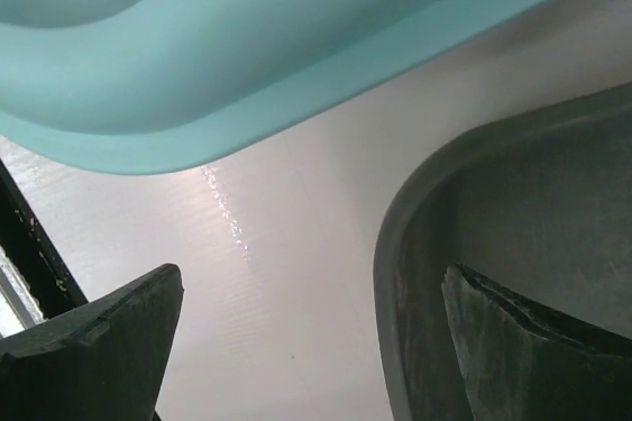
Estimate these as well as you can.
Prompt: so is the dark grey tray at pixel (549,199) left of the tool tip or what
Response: no

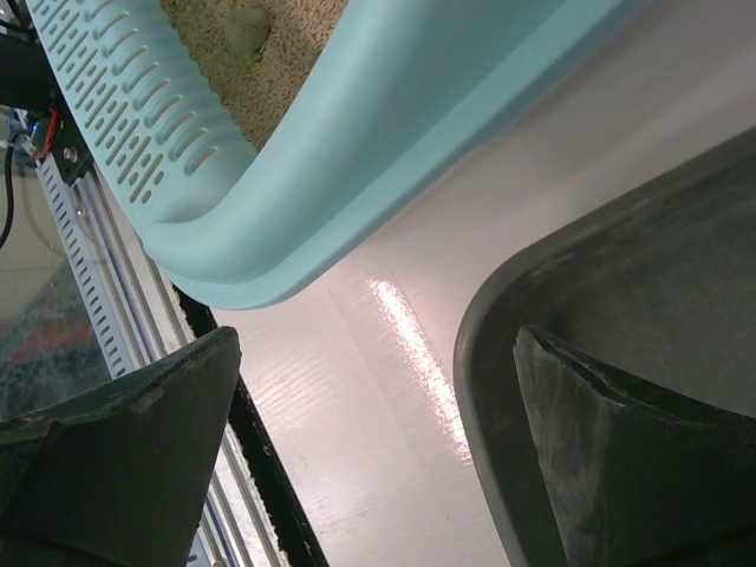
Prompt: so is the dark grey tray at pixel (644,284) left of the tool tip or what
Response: no

